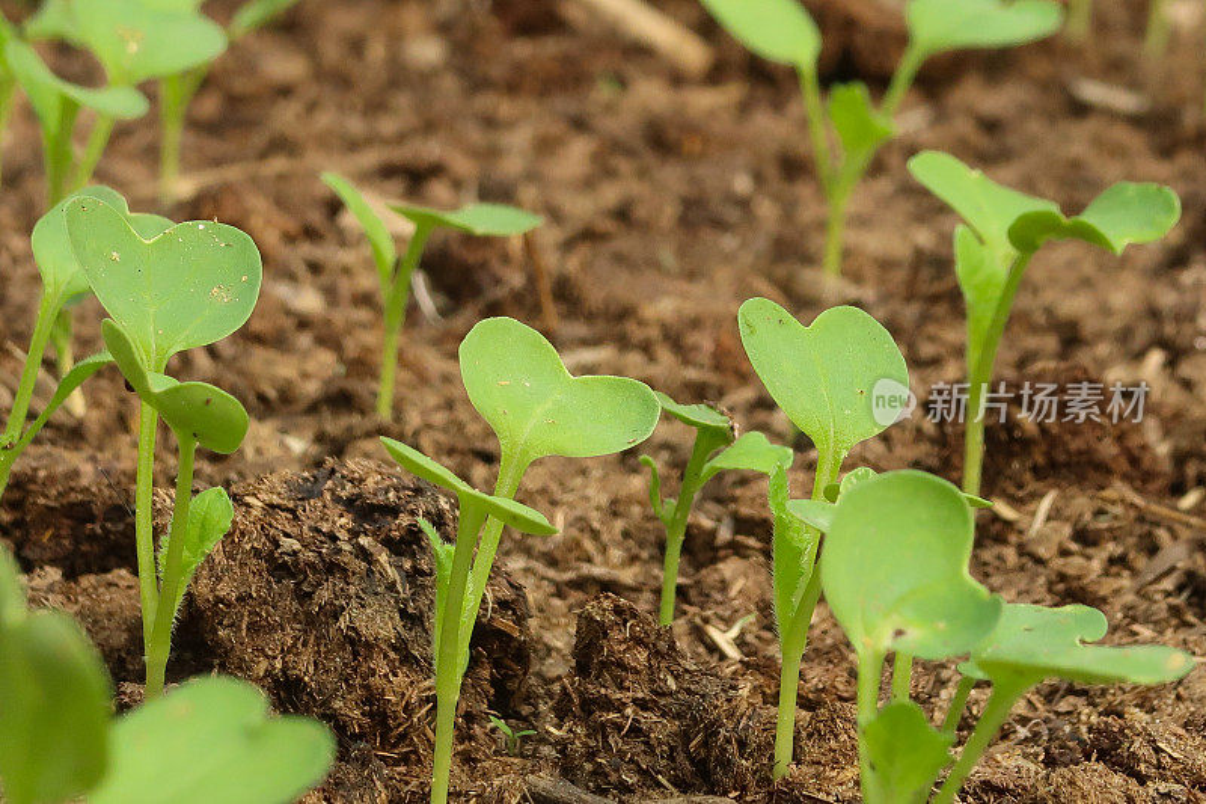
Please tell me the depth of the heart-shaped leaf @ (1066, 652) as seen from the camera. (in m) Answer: 0.185 metres
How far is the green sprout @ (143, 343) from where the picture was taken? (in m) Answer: 0.206 metres
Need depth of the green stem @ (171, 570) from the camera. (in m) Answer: 0.205 metres
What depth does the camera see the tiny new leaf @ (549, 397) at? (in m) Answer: 0.208 metres
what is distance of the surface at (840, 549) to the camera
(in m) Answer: 0.183 metres
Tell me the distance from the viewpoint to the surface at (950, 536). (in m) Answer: 0.184 metres
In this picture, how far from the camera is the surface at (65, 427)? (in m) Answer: 0.267 metres
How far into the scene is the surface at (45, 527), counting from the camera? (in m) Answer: 0.241 metres
